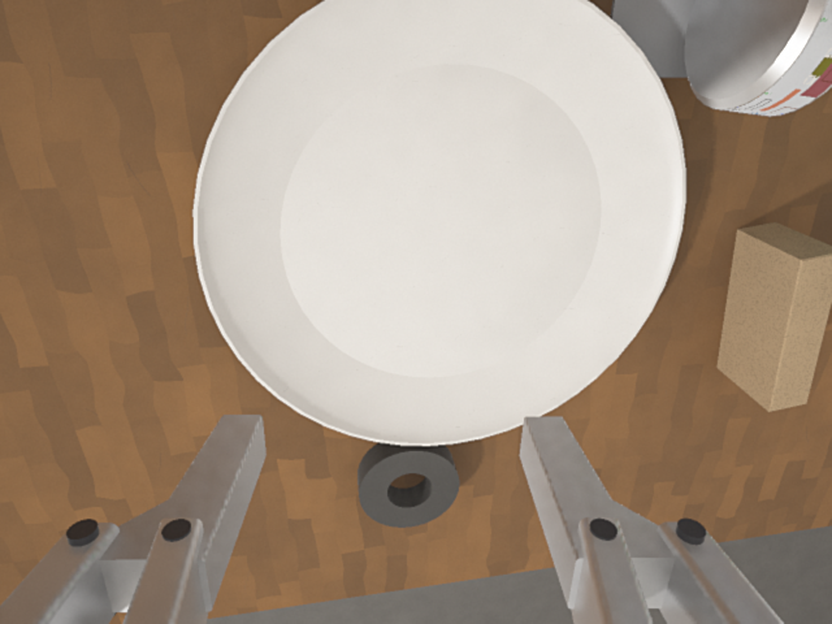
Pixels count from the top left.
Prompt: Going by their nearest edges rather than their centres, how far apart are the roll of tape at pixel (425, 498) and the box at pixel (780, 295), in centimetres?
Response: 20.3

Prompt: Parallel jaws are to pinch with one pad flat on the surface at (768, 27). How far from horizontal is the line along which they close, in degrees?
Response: 0

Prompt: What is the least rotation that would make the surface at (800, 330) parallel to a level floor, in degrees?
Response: 0

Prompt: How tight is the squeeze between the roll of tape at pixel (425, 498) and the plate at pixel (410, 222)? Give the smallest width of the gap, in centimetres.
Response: 1.0

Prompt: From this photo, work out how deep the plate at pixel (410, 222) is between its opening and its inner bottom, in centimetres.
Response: 1.8

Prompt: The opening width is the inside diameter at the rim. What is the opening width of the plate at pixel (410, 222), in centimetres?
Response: 26.8

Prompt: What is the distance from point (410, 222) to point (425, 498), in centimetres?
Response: 20.1

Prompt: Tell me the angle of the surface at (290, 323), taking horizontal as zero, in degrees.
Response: 18

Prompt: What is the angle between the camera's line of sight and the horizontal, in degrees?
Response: 62

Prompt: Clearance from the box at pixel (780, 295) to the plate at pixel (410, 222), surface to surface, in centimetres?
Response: 5.5

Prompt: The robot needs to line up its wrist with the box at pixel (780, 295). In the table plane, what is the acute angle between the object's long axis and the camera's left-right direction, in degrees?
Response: 82

